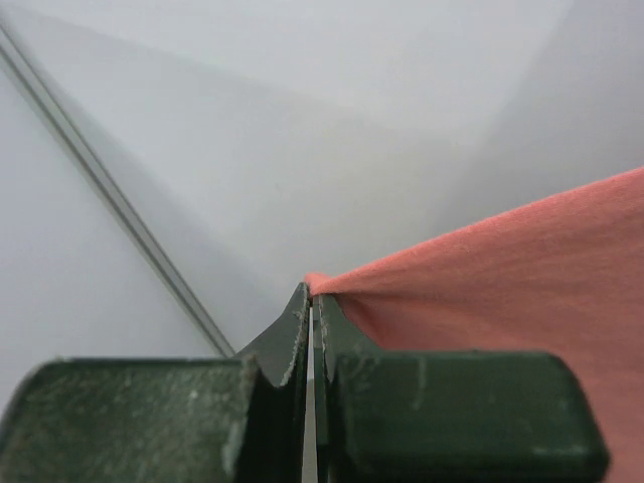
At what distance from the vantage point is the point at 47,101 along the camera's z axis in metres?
0.613

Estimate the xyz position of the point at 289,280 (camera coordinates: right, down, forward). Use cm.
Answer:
(-7.1, 7.7, 83.5)

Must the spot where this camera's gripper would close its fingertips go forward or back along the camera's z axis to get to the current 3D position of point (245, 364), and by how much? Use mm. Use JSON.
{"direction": "back", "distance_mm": 115}

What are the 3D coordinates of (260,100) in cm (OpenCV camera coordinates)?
(-10.5, -24.1, 66.1)

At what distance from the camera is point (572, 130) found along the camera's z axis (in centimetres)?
76.3

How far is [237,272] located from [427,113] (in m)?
0.475

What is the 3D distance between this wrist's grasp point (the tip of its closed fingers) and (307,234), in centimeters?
64.2

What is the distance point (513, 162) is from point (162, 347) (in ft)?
2.443

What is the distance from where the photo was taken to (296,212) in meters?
0.764

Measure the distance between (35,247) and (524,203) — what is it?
876 millimetres

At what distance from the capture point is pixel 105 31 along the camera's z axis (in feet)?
1.928

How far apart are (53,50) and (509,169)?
81.7 cm

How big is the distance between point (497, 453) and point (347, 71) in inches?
27.50

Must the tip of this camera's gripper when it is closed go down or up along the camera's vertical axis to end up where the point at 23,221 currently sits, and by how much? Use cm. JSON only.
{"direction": "up", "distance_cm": 4.8}

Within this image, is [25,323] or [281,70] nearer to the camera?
[25,323]

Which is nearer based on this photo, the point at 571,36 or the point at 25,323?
the point at 25,323

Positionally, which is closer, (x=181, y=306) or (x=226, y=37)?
(x=226, y=37)

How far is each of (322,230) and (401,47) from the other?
1.167 ft

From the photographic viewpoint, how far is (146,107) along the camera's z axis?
0.643 m

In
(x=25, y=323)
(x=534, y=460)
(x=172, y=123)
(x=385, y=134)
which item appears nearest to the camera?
(x=534, y=460)

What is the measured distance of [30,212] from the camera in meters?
0.549

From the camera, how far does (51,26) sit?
57.9 cm

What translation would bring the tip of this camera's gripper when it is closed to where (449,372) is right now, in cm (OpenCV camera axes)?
(1.4, -0.7, -11.6)

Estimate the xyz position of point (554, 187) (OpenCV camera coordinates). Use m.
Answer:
(0.486, -0.118, 0.821)

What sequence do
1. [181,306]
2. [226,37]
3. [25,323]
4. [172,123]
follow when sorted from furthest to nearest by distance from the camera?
[181,306], [172,123], [226,37], [25,323]

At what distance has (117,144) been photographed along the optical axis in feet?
2.180

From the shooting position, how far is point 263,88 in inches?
25.67
